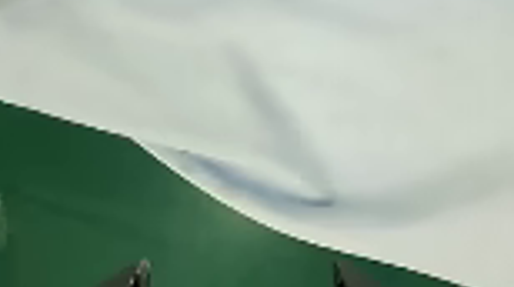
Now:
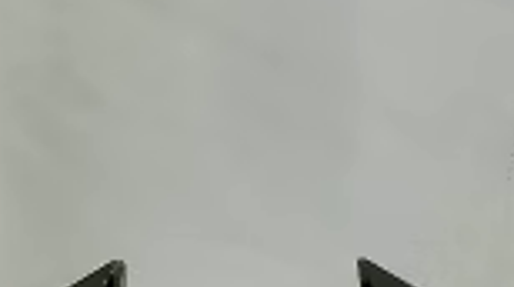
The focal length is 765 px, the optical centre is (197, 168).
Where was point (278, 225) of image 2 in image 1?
[364, 182]
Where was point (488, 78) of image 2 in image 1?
out of view
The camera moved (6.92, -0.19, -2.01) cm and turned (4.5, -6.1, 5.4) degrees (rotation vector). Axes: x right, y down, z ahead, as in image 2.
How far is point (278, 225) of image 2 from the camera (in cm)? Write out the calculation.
Match in image 1: (364, 182)
Lens distortion: small
Corrected for the turn = (364, 182) rotated by (-4.5, 6.1, -5.4) degrees = (456, 223)
Shift in x = 456 - 278 = 178 px
Pixels from centre = 456 - 197 = 259 px
Depth = (focal length * move right - pixels from centre * move ahead) / shift = (765 * 6.92 - 259 * (-2.01)) / 178 = (5293.8 - (-520.59)) / 178 = 5814.39 / 178 = 32.7 cm
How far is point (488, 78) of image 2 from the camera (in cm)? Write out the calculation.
Match in image 1: out of view, so can't triangulate
Depth by eye ~ 27.2 cm
